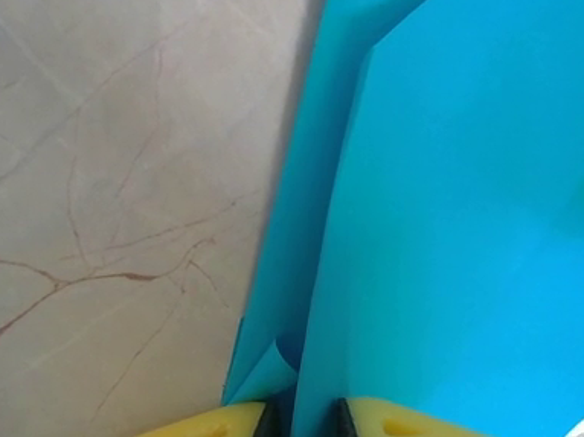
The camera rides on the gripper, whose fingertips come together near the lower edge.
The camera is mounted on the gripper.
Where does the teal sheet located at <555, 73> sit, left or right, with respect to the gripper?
right
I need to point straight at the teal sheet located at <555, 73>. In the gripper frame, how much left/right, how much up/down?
4.0 cm to the right, 4.9 cm up
